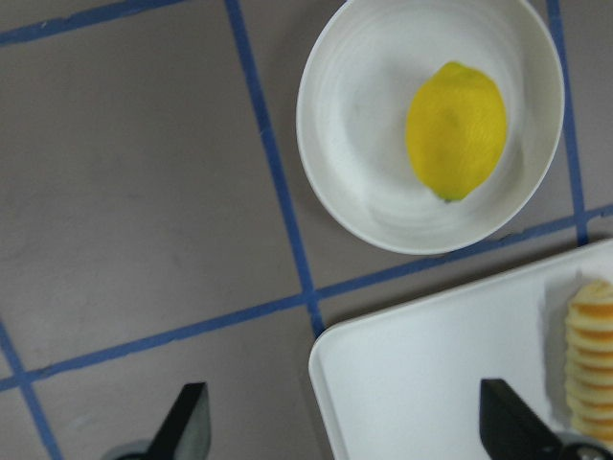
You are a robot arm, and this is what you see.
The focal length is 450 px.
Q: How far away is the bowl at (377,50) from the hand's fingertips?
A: The Euclidean distance from the gripper fingertips to the bowl at (377,50) is 25.1 centimetres.
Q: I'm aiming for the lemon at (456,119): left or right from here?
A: The lemon at (456,119) is positioned to the gripper's right.
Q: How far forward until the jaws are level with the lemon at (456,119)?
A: In the pointing direction, the distance still to close between the jaws and the lemon at (456,119) is 13.5 centimetres.
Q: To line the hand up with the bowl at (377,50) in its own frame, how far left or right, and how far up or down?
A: To center the bowl at (377,50) on the tool axis, the gripper moves 3.8 centimetres to the right and 16.9 centimetres up.
